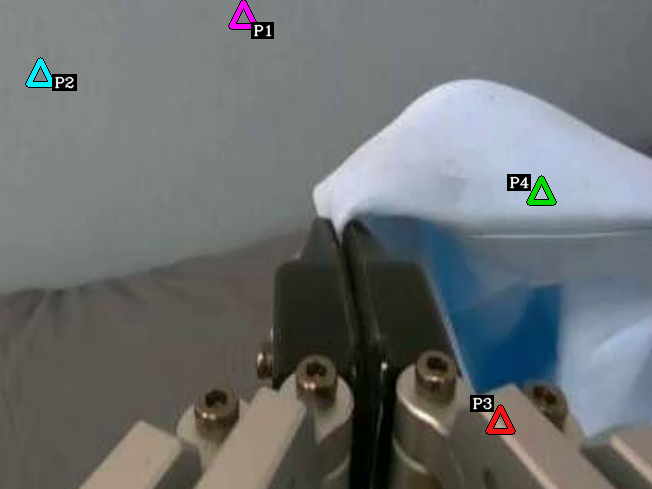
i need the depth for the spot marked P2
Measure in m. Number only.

0.471

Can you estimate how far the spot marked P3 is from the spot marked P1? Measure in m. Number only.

0.445

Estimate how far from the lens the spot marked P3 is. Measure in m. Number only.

0.078

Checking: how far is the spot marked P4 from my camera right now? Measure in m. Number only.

0.152

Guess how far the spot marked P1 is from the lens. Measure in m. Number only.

0.469

